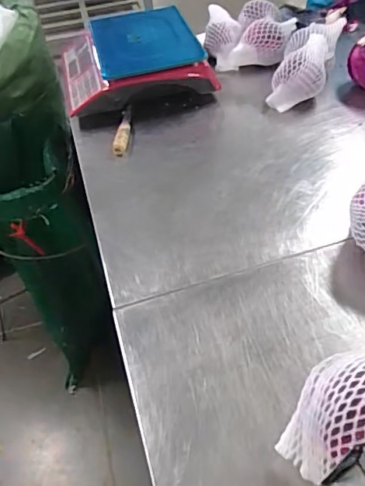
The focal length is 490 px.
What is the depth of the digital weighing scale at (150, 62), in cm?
112.9
